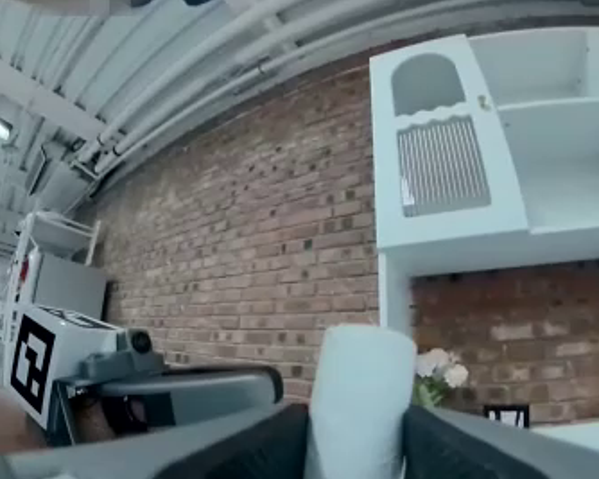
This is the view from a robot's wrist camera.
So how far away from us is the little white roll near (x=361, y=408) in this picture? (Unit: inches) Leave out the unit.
3.4
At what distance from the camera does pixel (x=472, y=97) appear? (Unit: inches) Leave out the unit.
21.5
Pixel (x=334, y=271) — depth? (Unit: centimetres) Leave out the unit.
97.1
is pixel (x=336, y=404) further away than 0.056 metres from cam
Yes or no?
yes
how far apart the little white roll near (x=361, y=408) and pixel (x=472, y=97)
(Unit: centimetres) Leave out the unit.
73.6
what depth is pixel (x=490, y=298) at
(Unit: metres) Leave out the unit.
0.641
